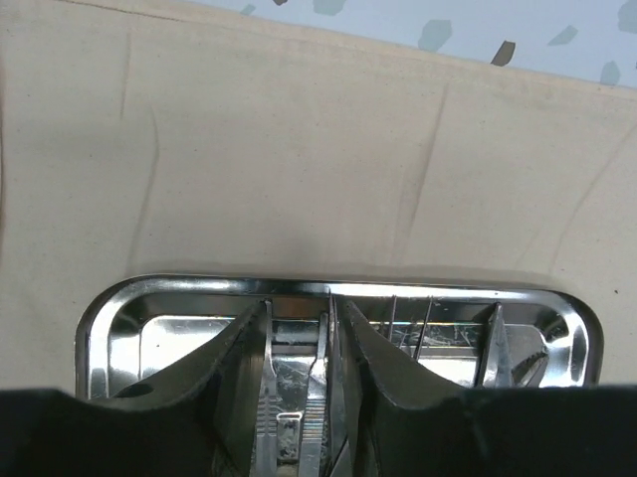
(1) how far is the tray at <109, 318> off the gripper centerline, left or right?
(A) right by 9cm (B) left by 9cm
Solution: B
